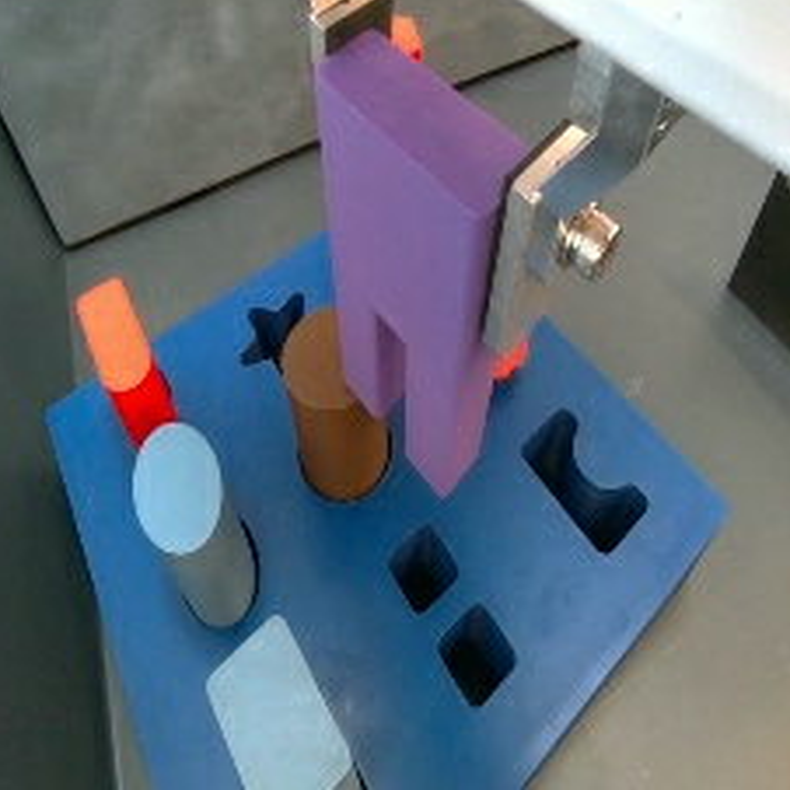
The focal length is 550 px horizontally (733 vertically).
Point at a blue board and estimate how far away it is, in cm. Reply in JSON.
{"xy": [452, 641], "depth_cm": 22.6}
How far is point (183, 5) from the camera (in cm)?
42.0
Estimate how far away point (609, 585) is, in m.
0.218
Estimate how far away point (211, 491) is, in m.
0.188
